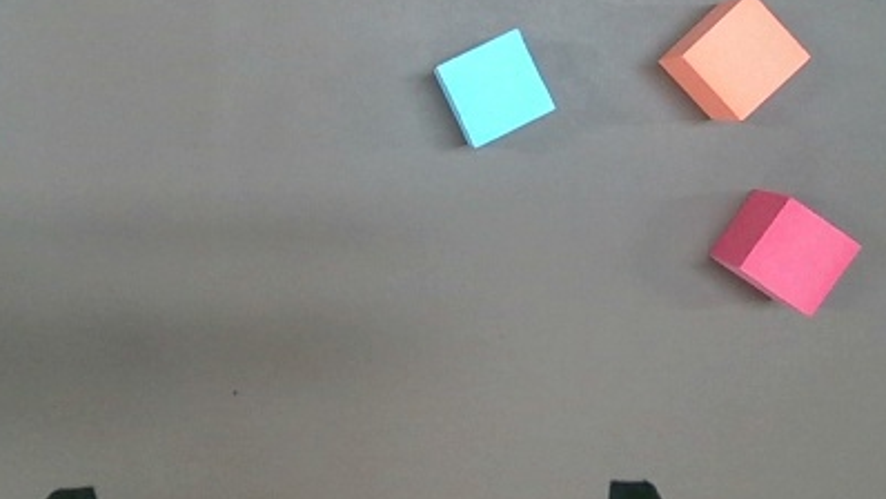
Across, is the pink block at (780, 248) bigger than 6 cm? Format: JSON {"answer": true}
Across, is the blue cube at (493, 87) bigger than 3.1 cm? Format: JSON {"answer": true}
